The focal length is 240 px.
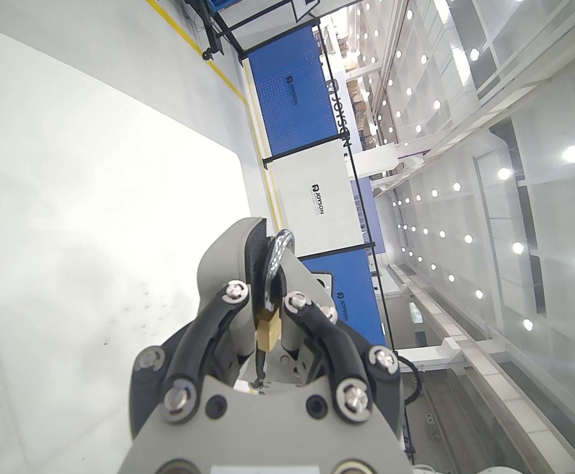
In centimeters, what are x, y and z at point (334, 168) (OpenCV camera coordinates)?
(56.5, -82.8, 293.9)

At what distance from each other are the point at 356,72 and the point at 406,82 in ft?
4.864

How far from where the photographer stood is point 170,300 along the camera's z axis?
342mm

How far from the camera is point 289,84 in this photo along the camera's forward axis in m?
2.939

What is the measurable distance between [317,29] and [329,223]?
7.912ft

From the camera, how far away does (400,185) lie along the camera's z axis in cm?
794.9

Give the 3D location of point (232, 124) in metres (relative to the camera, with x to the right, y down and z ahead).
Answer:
(-0.558, -1.142, 2.388)

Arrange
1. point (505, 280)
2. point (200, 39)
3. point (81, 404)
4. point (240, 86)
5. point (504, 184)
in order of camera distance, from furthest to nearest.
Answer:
point (505, 280) > point (504, 184) > point (240, 86) > point (200, 39) > point (81, 404)

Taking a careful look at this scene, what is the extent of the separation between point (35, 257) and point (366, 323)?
3.251 metres

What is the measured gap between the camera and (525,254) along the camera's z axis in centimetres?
453.5

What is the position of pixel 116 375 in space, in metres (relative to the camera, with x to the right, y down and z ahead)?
(-0.192, 0.157, 0.244)

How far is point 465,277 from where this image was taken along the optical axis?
20.676 feet

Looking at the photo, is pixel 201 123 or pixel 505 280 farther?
pixel 505 280

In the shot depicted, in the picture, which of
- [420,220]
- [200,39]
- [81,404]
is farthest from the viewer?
[420,220]

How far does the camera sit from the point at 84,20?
38.08 inches

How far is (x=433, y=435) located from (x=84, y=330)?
7.635 meters

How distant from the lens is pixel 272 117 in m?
3.044

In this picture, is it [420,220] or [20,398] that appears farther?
[420,220]

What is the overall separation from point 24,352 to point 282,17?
3.510m

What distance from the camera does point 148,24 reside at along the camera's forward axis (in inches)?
55.02

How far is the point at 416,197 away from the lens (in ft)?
25.439

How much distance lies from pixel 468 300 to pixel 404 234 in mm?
2664
